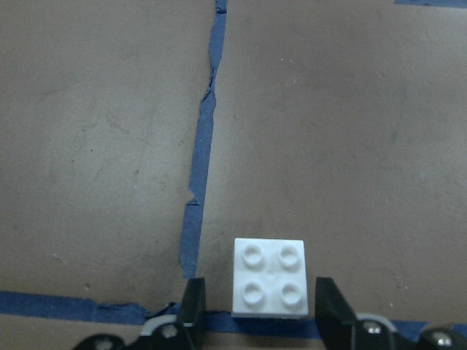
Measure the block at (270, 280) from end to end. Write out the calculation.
Real size: about 3.2 cm
Opposite edges: (270, 317), (272, 239)
Size in pixels = sqrt((272 - 270)^2 + (317 - 239)^2) = 78 px
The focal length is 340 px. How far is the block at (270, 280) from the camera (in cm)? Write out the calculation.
Distance = focal length * real size / size in pixels = 340 * 3.2 / 78 = 13.9 cm
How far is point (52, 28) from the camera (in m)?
0.244
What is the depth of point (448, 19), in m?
0.255
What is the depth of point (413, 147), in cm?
20.2
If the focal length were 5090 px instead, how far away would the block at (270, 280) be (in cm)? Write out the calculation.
Distance = focal length * real size / size in pixels = 5090 * 3.2 / 78 = 208.8 cm
